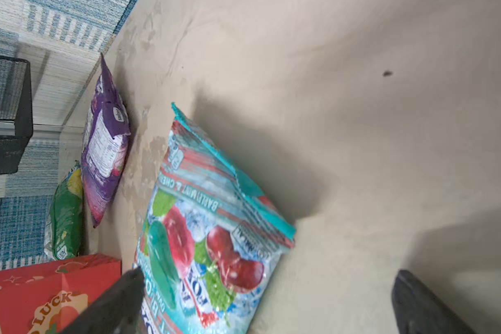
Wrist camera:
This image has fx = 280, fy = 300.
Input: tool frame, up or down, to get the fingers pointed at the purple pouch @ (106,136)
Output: Down.
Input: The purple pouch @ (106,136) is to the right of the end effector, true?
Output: No.
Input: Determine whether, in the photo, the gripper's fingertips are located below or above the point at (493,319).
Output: Above.
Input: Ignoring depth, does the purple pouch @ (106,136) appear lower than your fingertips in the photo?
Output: No.
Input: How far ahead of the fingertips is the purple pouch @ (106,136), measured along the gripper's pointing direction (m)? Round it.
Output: 0.21 meters.
